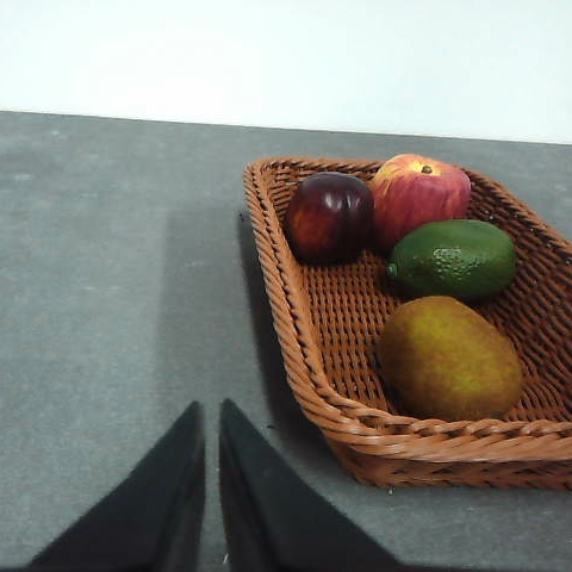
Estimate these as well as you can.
1. Edge to edge, how wide is the dark purple fruit at column 329, row 215?
61 millimeters
2. Give an estimate of the distance between the red fruit at column 421, row 197 and the dark purple fruit at column 329, row 215.
63 millimeters
3. Say how far the brownish-orange fruit at column 448, row 359 is from the green fruit at column 454, row 255.
104 millimeters
